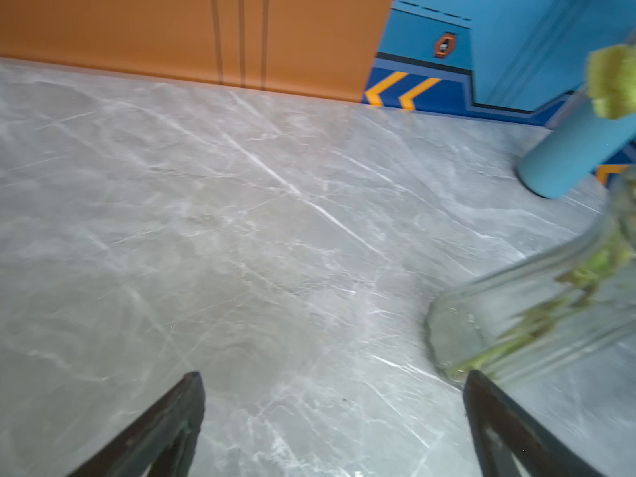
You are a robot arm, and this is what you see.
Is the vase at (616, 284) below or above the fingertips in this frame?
Above
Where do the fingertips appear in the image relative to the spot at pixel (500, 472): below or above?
Above
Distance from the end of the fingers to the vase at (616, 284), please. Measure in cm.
About 17.7cm
